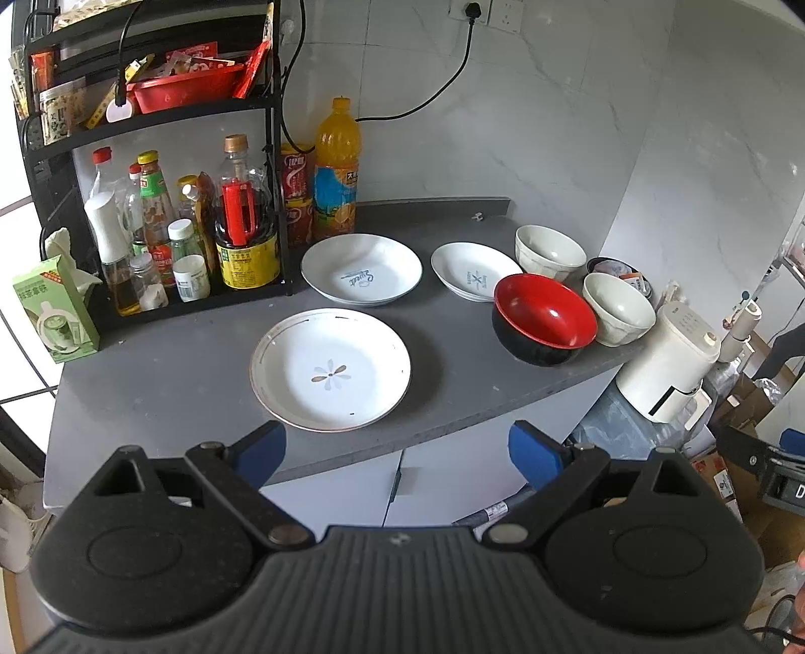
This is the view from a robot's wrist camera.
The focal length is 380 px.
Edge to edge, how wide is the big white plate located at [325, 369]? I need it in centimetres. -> 20.7
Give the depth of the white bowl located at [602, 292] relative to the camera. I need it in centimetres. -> 65.4
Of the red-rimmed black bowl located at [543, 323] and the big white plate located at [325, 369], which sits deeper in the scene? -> red-rimmed black bowl
